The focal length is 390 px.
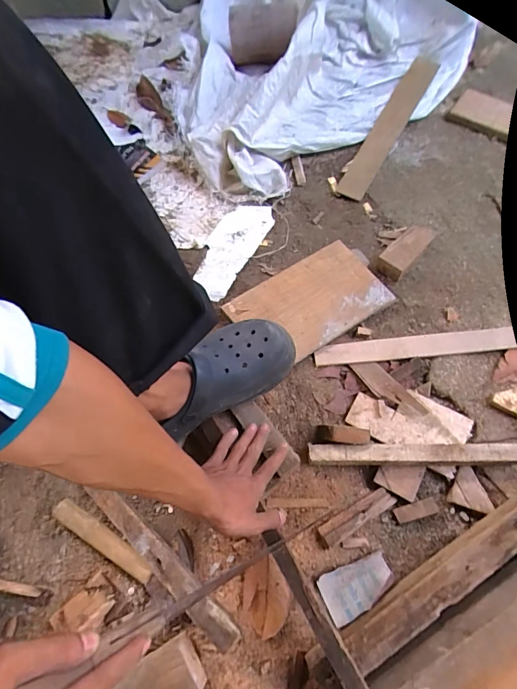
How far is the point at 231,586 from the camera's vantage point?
53.3cm

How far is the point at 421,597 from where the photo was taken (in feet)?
1.556

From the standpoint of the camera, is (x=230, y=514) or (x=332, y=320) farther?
(x=332, y=320)

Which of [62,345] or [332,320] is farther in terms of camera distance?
[332,320]

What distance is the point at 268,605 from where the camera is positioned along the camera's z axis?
51.9cm

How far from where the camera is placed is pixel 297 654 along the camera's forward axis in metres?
0.499

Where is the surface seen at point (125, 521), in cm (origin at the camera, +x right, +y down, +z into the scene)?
(-18.4, 24.6, 54.5)

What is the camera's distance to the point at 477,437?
0.612m

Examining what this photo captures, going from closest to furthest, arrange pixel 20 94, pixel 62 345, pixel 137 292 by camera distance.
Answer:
pixel 20 94, pixel 62 345, pixel 137 292

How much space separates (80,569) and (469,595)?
1.695 feet

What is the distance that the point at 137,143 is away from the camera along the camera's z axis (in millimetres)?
919

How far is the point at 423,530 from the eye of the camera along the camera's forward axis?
57.5 cm

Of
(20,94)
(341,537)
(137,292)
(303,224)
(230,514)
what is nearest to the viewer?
(20,94)

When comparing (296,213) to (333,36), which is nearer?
(296,213)

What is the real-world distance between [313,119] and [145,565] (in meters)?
0.960

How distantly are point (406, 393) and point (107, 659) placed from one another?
20.56 inches

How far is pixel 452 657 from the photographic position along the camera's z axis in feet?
1.445

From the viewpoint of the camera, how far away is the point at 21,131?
20.3 centimetres

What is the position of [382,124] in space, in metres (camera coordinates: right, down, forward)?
(0.287, -0.508, 0.906)

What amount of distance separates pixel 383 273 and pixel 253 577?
1.811ft

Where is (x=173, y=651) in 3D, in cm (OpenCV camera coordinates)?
(-10.3, 37.0, 47.2)

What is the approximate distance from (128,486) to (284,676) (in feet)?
1.226

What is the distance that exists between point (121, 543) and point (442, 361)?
0.573m
